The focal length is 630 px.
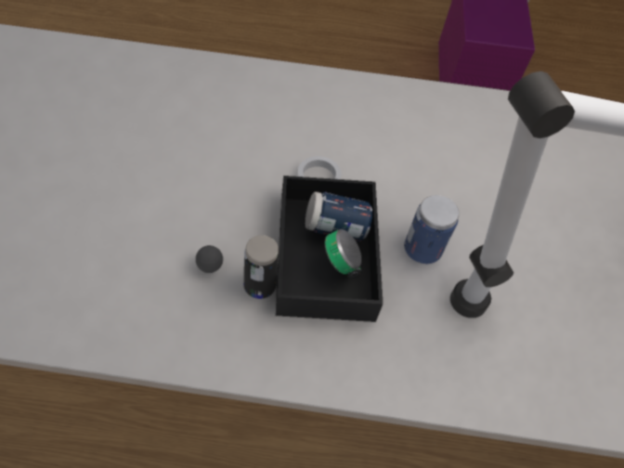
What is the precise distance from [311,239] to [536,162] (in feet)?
1.85

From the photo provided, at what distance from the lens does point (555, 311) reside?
1.32 meters

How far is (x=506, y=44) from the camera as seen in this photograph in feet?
8.65

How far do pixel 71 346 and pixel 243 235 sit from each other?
1.361 feet

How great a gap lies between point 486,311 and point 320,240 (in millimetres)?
367

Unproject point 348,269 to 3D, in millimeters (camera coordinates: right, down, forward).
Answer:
(71, 70, 1241)

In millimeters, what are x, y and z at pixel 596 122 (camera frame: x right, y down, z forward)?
(378, -149, 868)

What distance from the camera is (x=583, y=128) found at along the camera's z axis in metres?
0.88

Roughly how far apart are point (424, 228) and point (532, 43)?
68.01 inches

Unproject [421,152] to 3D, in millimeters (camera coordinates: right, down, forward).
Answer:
(261, -195, 1544)

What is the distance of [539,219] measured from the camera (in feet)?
4.79

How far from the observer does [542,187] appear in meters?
1.52

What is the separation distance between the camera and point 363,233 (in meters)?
1.31

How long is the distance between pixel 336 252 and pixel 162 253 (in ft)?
1.21

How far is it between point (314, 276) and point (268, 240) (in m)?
0.17

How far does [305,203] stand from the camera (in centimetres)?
141.7

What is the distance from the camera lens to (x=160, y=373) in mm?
1160

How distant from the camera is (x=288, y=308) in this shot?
48.32 inches
